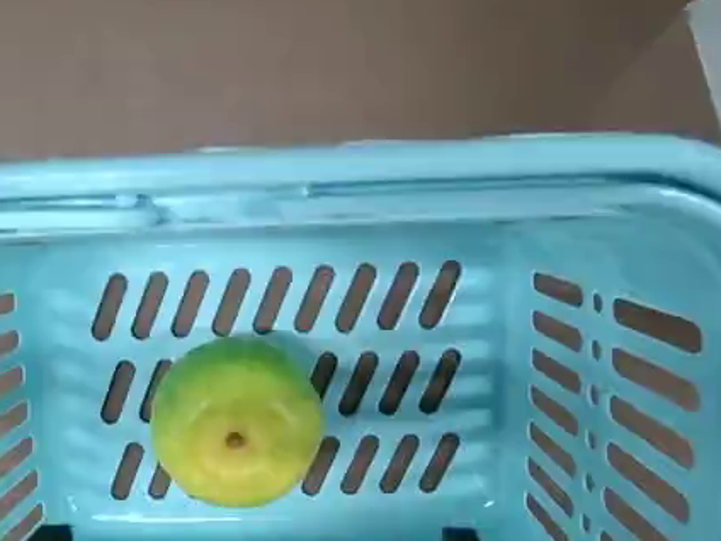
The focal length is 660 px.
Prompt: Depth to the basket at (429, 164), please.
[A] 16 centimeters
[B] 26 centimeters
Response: [A]

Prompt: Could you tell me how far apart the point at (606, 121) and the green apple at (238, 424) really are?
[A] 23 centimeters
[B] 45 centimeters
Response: [A]

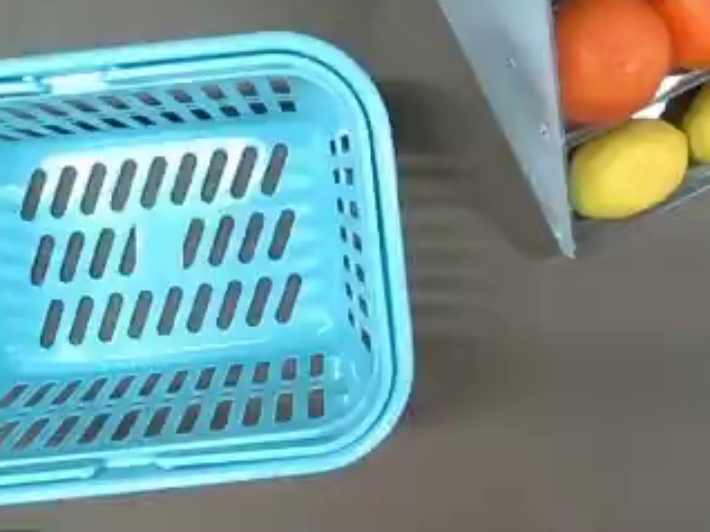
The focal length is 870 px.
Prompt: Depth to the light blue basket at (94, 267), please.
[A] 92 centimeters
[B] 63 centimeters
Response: [B]

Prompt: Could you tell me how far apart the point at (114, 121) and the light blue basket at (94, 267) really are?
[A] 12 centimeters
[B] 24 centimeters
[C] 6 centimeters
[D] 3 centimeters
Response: [A]

